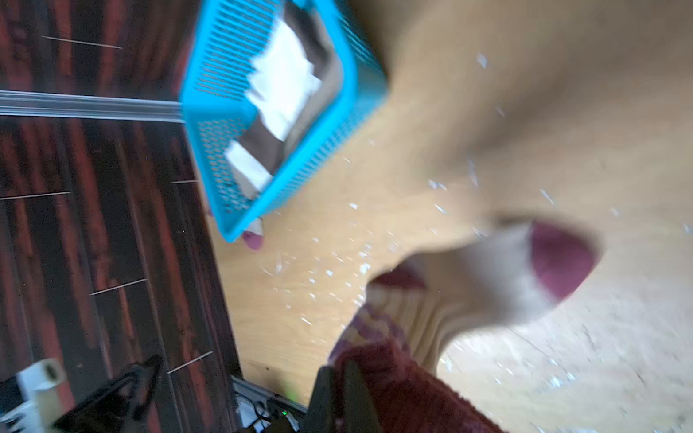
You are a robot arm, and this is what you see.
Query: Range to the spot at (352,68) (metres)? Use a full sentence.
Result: Seen from the camera, the spot at (352,68) lies at a depth of 0.240 m.
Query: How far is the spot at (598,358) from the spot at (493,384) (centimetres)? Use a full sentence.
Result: The vector from the spot at (598,358) to the spot at (493,384) has a length of 9.1 cm.
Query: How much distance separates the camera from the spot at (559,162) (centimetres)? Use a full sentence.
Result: Along the camera's viewing axis, the spot at (559,162) is 23.5 cm out.
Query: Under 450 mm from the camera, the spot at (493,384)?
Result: yes
